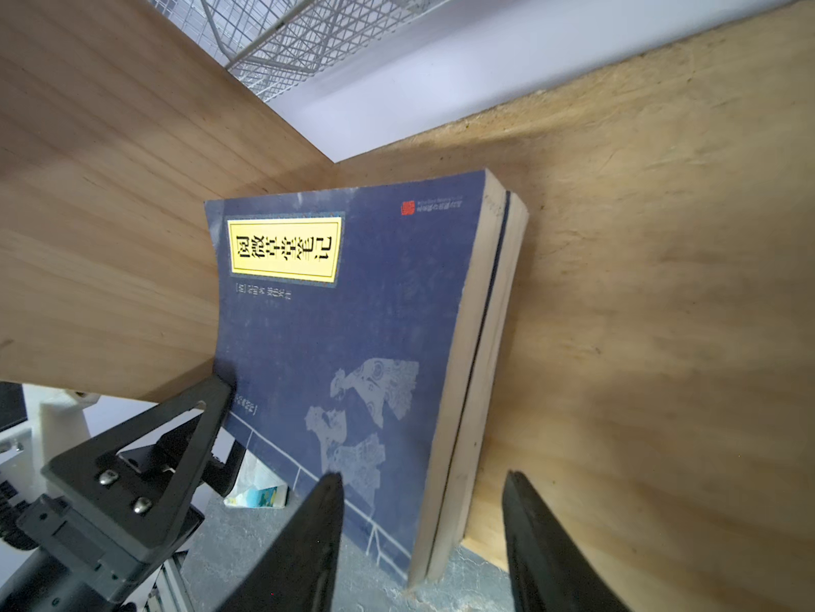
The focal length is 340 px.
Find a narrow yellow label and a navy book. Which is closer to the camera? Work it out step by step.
Narrow yellow label: at (292, 249), depth ≈ 17.9 cm
Navy book: at (363, 279), depth ≈ 14.6 cm
Compare the depths: 14.6 < 17.9
Answer: navy book
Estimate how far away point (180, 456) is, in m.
0.21
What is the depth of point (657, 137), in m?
0.13
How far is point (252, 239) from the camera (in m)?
0.20
